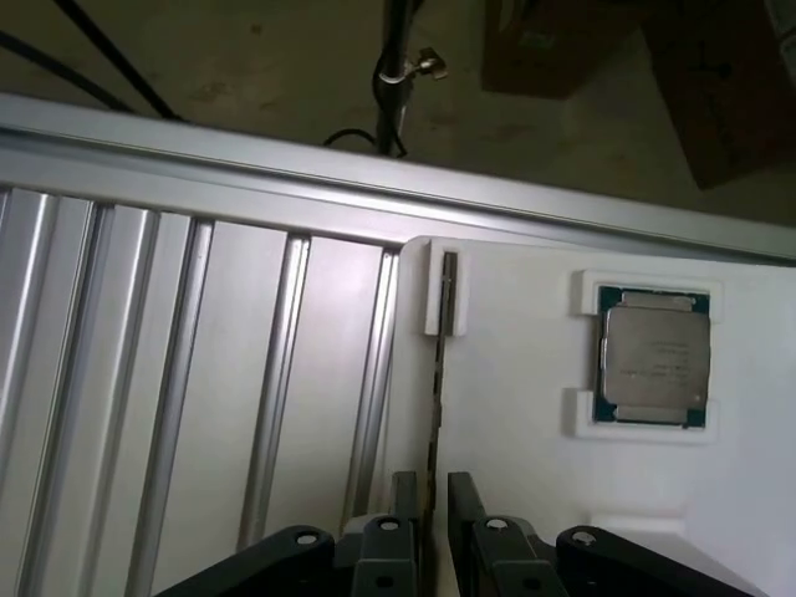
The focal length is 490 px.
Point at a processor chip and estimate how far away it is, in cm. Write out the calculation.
Position in the image: (653, 372)
Edges: (650, 422), (656, 291)
Size in pixels = sqrt((656 - 650)^2 + (422 - 291)^2) = 131 px
Real size ≈ 5.1 cm
Depth = focal length * real size / size in pixels = 490 * 5.1 / 131 = 19.1 cm
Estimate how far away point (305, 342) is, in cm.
20.0
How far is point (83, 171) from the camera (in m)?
0.196
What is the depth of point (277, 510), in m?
0.195
